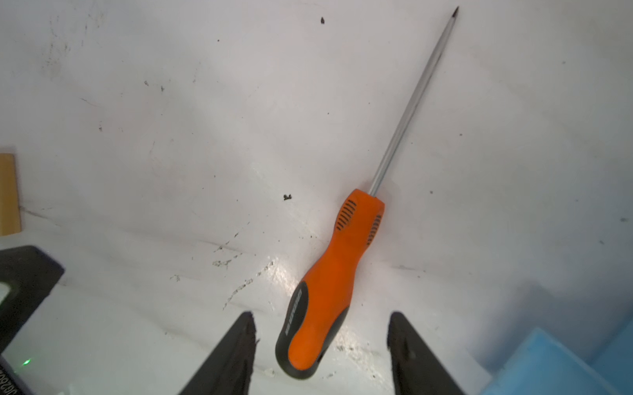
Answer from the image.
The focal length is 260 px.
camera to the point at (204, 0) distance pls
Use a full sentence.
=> The distance from the camera to the point at (204, 0) is 162 mm.
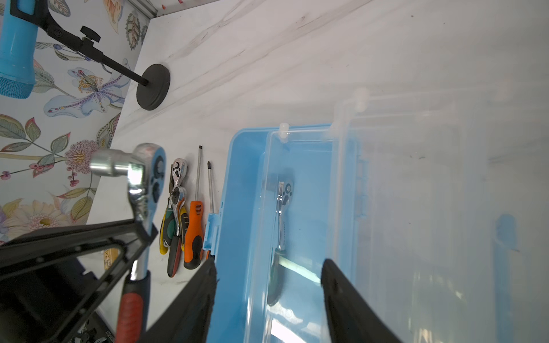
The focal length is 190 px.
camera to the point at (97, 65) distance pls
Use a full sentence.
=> The distance from the camera to the point at (97, 65) is 507 mm.
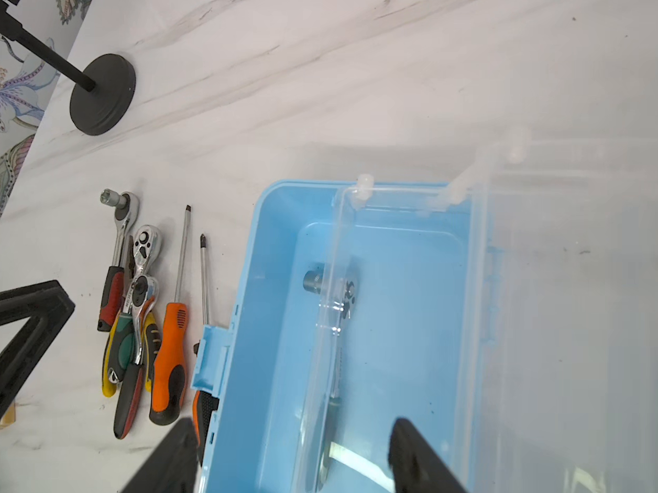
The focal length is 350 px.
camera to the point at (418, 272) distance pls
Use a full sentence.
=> The distance from the camera to the point at (418, 272) is 283 mm.
